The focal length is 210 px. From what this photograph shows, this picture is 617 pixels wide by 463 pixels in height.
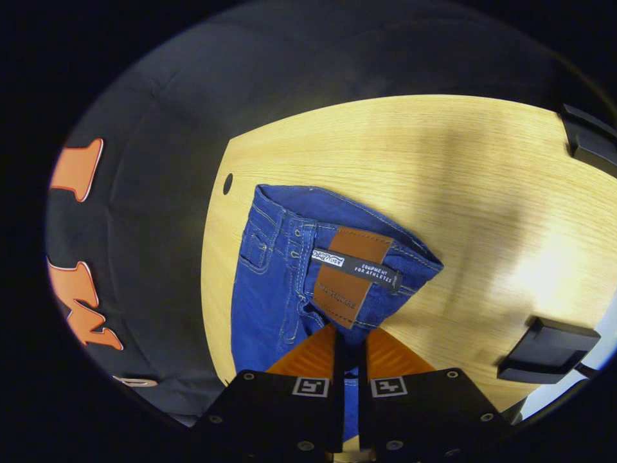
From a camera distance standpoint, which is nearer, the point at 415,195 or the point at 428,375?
the point at 428,375

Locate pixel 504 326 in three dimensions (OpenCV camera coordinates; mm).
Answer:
(124, 72, 74)

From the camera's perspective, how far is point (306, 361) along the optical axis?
8.4cm

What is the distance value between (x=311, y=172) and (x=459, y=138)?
16.1 cm

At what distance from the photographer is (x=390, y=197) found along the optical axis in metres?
0.153

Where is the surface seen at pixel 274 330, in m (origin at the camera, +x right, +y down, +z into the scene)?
(-0.048, 0.140, 0.231)

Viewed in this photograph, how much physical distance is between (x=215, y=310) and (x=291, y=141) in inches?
18.47

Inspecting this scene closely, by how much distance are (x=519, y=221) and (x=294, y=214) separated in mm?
202

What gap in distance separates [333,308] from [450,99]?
0.220 m

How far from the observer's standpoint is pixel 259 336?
265mm

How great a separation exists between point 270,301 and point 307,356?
0.158m

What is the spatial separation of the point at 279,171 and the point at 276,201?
2.35 inches

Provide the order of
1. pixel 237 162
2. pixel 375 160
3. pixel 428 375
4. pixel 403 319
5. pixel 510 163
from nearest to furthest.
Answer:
pixel 428 375
pixel 510 163
pixel 403 319
pixel 375 160
pixel 237 162

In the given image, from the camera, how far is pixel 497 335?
7.5cm

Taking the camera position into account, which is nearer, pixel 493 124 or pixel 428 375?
pixel 428 375

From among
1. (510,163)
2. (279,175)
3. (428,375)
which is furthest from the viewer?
(279,175)

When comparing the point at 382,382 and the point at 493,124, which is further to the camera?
the point at 493,124

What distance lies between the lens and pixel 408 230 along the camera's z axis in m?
0.135

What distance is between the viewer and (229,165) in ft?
1.543

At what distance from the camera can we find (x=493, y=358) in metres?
0.071

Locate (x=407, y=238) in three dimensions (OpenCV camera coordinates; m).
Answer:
(0.070, 0.005, 0.133)

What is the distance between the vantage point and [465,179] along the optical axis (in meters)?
0.108

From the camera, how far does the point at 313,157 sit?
0.753ft
